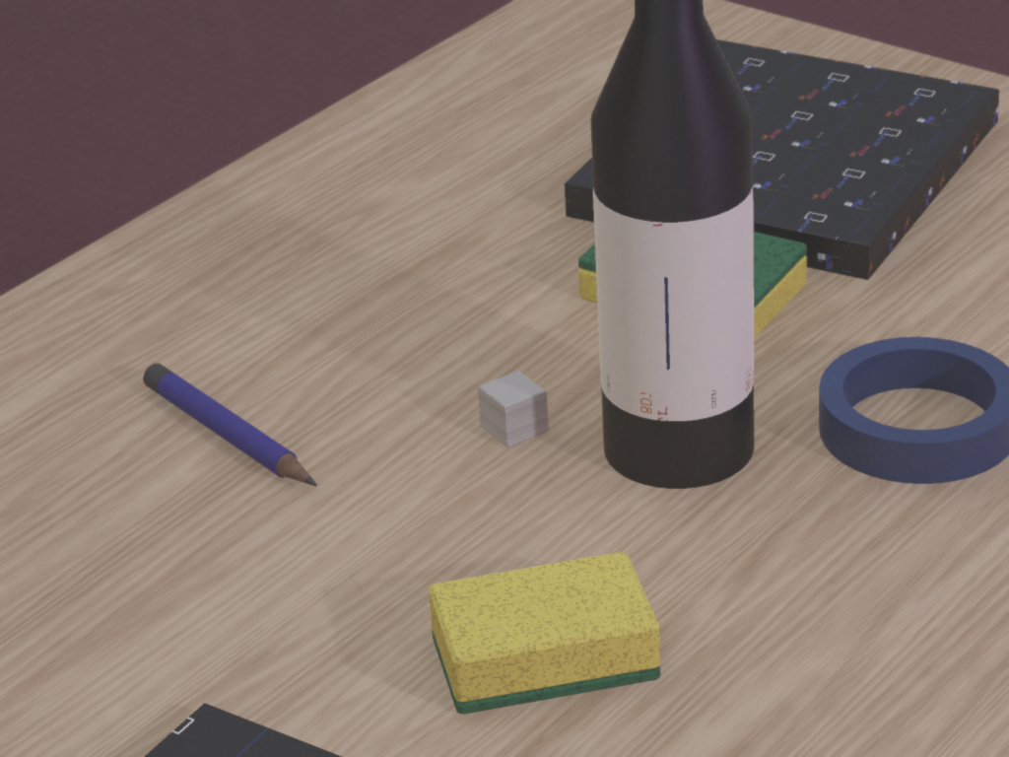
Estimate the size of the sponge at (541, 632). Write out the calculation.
True span ≈ 9.8 cm
Edge pixels: (437, 651), (652, 612)
Span in the image = √((652 - 437)² + (651 - 612)²) = 219 px
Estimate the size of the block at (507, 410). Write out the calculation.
True span ≈ 3.8 cm
Edge pixels: (480, 422), (546, 395)
Span in the image = √((546 - 480)² + (422 - 395)²) = 71 px
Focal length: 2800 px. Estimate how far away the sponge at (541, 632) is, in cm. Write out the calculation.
Depth = focal length · true span / span in the image = 2800 · 9.8 / 219 = 125.3 cm
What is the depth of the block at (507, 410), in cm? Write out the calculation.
Depth = focal length · true span / span in the image = 2800 · 3.8 / 71 = 149.9 cm
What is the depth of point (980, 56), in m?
3.54
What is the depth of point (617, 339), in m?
1.35
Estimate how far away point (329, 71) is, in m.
3.60
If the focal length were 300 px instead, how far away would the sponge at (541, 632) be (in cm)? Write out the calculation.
Depth = focal length · true span / span in the image = 300 · 9.8 / 219 = 13.4 cm
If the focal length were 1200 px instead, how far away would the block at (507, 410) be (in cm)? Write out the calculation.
Depth = focal length · true span / span in the image = 1200 · 3.8 / 71 = 64.2 cm
